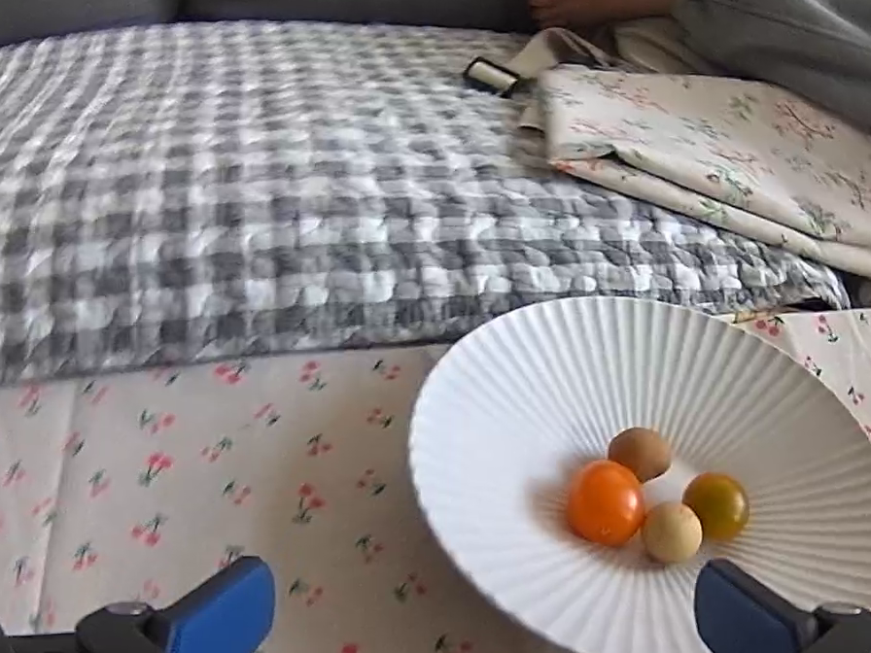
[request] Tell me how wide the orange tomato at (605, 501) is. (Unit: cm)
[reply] 3.5
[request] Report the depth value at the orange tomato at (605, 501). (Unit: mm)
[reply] 290
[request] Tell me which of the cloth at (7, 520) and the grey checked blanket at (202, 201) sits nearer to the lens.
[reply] cloth
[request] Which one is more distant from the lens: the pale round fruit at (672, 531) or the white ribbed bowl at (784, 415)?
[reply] white ribbed bowl
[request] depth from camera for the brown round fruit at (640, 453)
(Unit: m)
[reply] 0.316
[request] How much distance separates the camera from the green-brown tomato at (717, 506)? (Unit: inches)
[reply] 11.7
